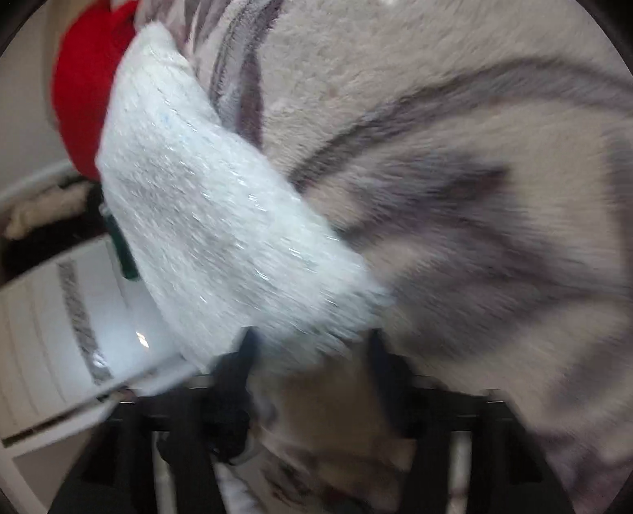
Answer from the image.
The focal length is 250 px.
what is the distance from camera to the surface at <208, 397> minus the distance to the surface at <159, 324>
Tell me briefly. Roughly -1185 millimeters.
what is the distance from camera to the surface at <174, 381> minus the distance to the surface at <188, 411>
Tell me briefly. Roughly 1121 millimeters.
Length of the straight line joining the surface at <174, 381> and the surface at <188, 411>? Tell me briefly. 1541 millimeters or so.
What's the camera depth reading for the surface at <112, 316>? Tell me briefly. Maybe 1117 millimeters.
